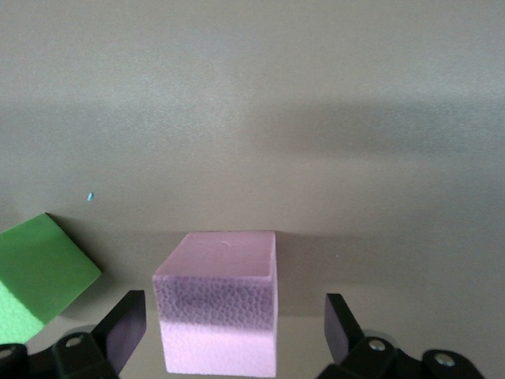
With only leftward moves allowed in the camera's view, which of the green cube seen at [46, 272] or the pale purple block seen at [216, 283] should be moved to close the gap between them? the pale purple block
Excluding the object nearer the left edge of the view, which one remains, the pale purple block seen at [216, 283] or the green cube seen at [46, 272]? the pale purple block
